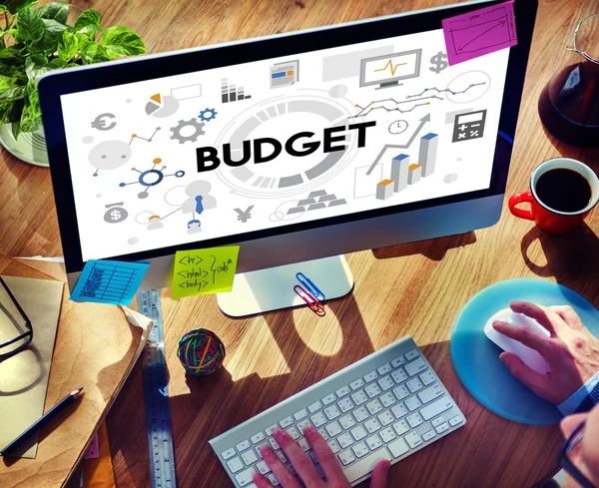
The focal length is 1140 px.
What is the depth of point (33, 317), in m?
1.408
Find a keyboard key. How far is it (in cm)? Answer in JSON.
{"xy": [365, 465], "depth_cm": 138.4}
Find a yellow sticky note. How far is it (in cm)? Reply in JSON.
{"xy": [204, 270], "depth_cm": 134.5}
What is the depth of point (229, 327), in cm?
148.0
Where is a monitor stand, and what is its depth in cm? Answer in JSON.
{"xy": [283, 286], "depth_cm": 149.5}
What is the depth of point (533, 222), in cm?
154.4
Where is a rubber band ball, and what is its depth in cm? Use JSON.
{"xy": [201, 351], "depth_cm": 141.2}
